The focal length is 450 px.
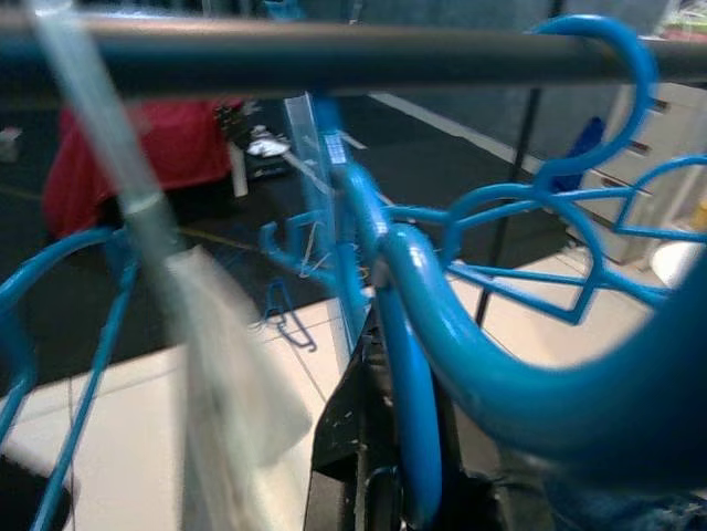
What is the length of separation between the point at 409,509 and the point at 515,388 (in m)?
0.025

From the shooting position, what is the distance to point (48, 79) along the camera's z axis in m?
0.072

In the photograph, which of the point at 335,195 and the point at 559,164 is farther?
the point at 559,164

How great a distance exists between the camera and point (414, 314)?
0.063 meters

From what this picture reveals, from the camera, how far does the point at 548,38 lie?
148 millimetres

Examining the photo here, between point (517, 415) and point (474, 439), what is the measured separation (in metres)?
0.012

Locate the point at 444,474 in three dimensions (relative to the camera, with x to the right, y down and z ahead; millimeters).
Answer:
(13, 30, 64)

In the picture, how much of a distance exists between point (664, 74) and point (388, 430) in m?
0.209

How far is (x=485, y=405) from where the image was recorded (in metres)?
0.054

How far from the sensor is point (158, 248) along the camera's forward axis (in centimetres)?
13.0

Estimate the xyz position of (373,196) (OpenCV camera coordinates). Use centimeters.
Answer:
(0.4, -1.4, 9.1)

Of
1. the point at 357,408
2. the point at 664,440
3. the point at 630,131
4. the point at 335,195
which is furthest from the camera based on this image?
the point at 630,131

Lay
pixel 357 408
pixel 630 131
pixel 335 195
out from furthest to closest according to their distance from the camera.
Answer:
pixel 630 131 > pixel 335 195 > pixel 357 408

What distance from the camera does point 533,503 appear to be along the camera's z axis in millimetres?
61

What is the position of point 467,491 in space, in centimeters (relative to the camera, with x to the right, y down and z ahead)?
(1.5, 3.2, 6.2)

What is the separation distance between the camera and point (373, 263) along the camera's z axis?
0.238 ft

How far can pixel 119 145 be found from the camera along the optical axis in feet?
0.291

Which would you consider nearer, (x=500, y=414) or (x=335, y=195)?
(x=500, y=414)

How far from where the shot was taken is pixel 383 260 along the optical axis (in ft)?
0.229

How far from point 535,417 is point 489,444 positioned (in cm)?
1.3

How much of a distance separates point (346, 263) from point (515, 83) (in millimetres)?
84

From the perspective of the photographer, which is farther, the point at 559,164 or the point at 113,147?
the point at 559,164

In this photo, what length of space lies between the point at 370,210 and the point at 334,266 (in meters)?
0.044
